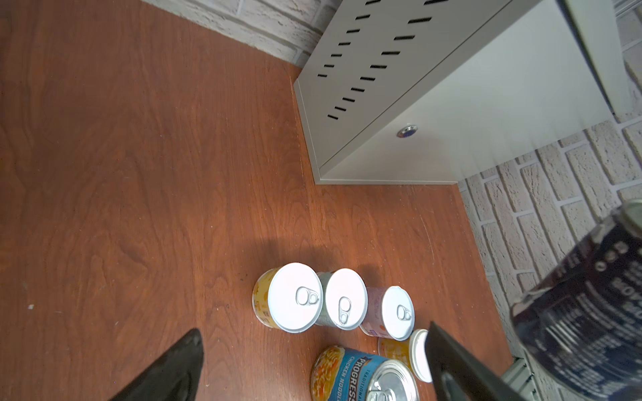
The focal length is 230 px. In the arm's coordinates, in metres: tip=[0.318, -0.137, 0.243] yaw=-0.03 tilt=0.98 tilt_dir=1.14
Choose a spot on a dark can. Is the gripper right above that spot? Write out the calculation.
Dark can: pixel (576, 318)
Where the gripper would land: (217, 323)
Gap right in the picture ≈ 0.166 m
Gap up in the picture ≈ 0.006 m
Picture right, in the arm's axes = (cos(yaw), sin(yaw)) = (cos(-0.03), sin(-0.03)) = (1.000, -0.030)
Picture up, in the arm's axes = (-sin(yaw), cos(yaw)) = (0.030, 1.000)
Move = gap right × picture right + gap up × picture up = 0.166 × (1.000, -0.030) + 0.006 × (0.030, 1.000) = (0.166, 0.001) m
Goal = tip + move = (0.318, -0.137) + (0.166, 0.001) = (0.484, -0.136) m
Distance to move = √(0.166² + 0.001²) = 0.166 m
Lined up (within 0.02 m)? 0.166 ≥ 0.02, so no
